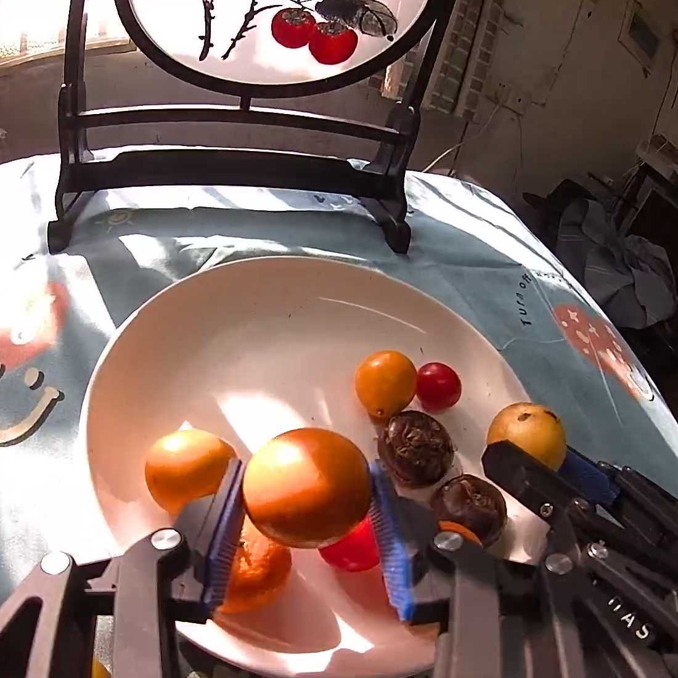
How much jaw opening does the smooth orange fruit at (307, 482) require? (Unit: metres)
roughly 0.035 m

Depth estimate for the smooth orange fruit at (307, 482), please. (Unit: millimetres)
Looks like 96 mm.

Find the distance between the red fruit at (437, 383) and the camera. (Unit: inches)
About 8.6 in.

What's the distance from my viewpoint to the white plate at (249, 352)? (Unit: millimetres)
It's roughly 232 mm from the lens.

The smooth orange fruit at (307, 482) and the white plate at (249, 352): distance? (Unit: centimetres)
Just about 14.7 cm.

